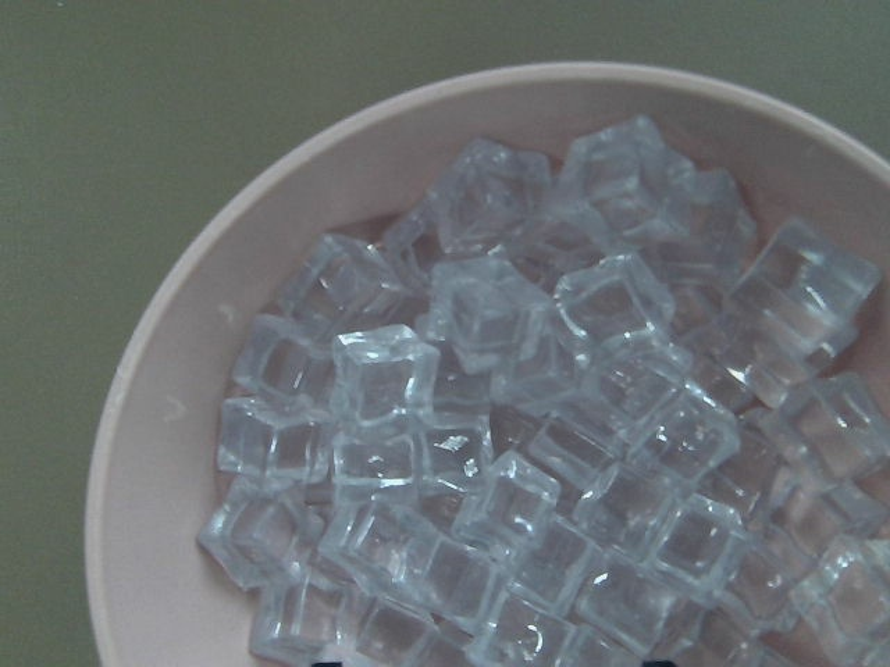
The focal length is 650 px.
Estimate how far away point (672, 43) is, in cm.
21.7
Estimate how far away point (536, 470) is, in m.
0.185
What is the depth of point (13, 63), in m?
0.234
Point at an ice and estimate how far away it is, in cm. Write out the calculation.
Position in the image: (384, 364)
Endpoints: (381, 435), (387, 327)
Span in pixels = sqrt((387 - 381)**2 + (435 - 327)**2) = 108 px
True span ~ 3.0 cm
Distance from the camera = focal length * true span / span in pixels = 650 * 3.0 / 108 = 18.1 cm
